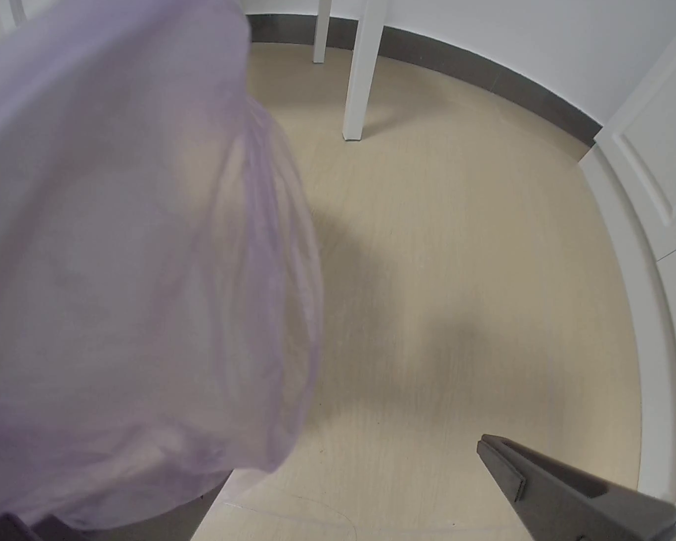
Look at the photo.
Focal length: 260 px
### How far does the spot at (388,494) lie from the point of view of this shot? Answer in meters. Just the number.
0.175

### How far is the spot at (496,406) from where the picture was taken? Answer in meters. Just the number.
0.219

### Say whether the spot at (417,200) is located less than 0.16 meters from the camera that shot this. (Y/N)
N

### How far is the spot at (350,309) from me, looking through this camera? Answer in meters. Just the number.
0.262

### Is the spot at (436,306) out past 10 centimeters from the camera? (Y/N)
Y

